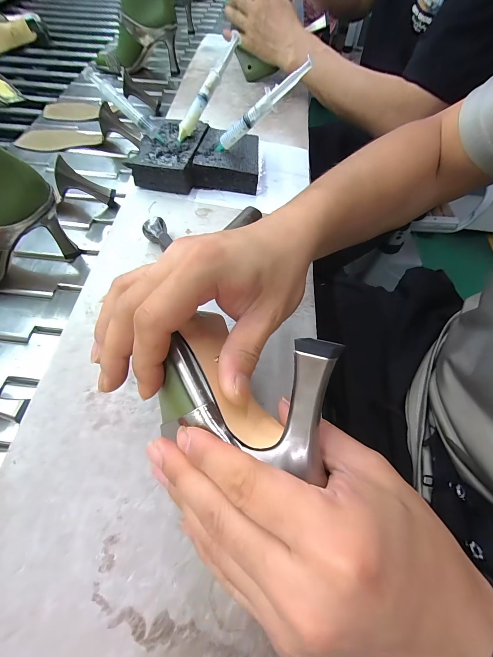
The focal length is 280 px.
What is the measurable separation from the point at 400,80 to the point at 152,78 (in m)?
0.591

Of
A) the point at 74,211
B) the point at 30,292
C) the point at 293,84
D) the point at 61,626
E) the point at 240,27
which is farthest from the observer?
the point at 240,27

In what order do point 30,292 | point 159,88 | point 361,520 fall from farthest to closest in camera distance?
point 159,88 > point 30,292 > point 361,520

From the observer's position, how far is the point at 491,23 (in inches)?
16.66

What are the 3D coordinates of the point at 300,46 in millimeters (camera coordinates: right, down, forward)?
(95, -496, 491)

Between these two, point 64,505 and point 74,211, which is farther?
point 74,211

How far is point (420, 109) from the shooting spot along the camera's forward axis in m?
0.472

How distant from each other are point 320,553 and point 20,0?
5.623 feet

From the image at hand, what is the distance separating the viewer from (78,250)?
1.286 feet

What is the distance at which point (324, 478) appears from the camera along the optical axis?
151 millimetres

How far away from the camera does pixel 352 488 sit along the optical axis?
0.417 feet

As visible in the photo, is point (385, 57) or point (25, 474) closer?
point (25, 474)

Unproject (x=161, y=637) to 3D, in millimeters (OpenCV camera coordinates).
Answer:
(-52, 190, 171)

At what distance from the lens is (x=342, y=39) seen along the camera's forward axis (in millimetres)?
1660

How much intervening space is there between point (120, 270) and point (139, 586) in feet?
0.922

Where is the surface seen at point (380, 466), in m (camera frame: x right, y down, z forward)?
(0.069, 0.071, 0.143)

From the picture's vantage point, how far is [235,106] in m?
0.518

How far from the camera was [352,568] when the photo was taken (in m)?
0.098

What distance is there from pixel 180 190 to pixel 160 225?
0.304 feet

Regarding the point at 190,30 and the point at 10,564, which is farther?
the point at 190,30

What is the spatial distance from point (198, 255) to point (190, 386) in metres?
0.075

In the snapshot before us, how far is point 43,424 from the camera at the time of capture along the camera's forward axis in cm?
23.1

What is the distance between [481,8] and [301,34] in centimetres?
26.1
